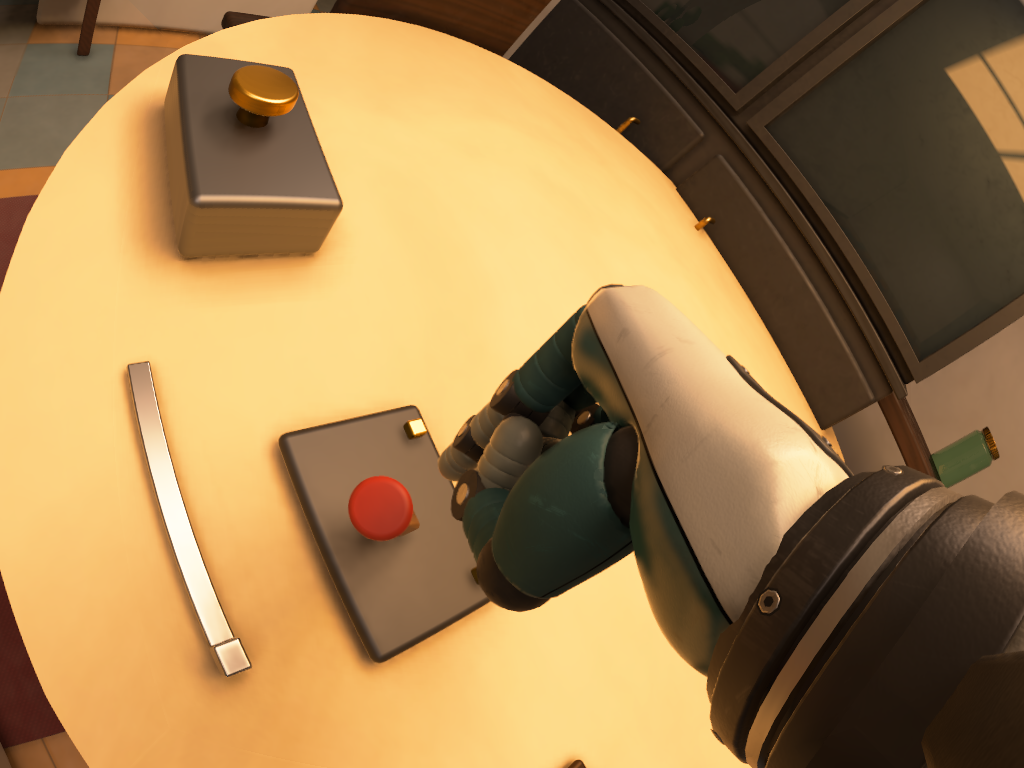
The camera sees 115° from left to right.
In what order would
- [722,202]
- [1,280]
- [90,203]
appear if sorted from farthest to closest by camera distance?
1. [722,202]
2. [1,280]
3. [90,203]

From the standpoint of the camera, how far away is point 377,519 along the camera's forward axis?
201mm

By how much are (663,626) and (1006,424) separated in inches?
92.84

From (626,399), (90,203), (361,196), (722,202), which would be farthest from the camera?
(722,202)

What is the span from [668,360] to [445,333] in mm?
348

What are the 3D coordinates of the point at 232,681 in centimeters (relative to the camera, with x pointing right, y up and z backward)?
(-14.7, -15.6, -20.7)

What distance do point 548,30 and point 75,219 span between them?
1.622 m

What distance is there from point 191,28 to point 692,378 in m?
2.327

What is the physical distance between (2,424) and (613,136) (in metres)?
1.266

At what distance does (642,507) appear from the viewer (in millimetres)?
85

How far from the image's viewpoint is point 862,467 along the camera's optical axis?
1833 millimetres

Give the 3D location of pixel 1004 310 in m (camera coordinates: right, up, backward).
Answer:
(1.079, 0.161, -0.732)

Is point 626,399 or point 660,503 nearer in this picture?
point 660,503

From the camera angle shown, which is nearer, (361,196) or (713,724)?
(713,724)

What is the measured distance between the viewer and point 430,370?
15.93 inches

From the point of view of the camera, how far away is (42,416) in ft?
0.651

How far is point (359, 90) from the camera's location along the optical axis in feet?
1.793

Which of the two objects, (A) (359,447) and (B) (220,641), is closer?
(B) (220,641)

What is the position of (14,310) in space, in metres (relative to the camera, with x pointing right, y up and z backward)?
(-0.306, 0.045, -0.204)

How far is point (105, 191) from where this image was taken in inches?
10.90

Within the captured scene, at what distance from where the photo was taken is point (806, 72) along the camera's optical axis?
3.131 ft

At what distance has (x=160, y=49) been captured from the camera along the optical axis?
4.209 feet

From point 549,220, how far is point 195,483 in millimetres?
556
